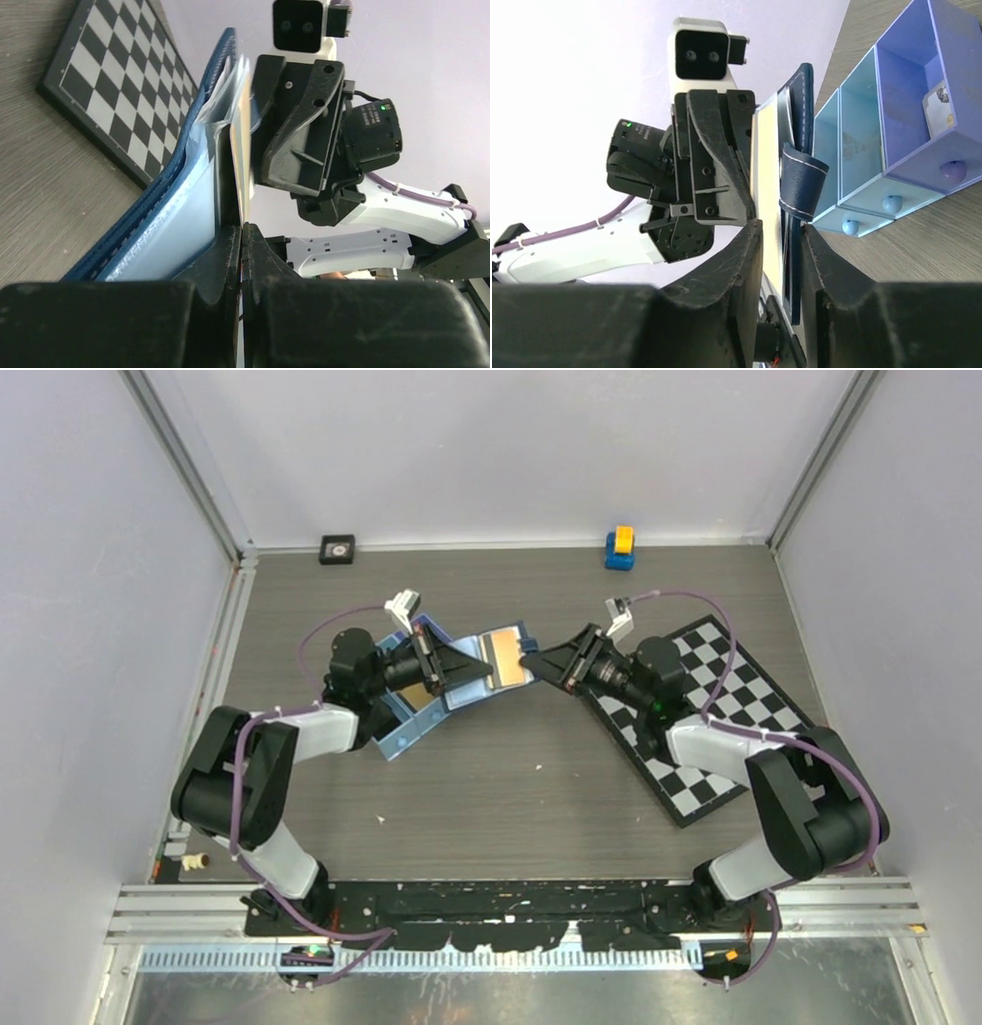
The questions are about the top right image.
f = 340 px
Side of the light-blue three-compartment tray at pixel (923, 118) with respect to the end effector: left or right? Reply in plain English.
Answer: In this image, the light-blue three-compartment tray at pixel (923, 118) sits on the gripper's right.
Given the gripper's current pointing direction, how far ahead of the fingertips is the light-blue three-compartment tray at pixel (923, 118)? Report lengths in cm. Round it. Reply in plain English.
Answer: The light-blue three-compartment tray at pixel (923, 118) lies ahead of the gripper tips, along the gripper axis, by 19 centimeters.
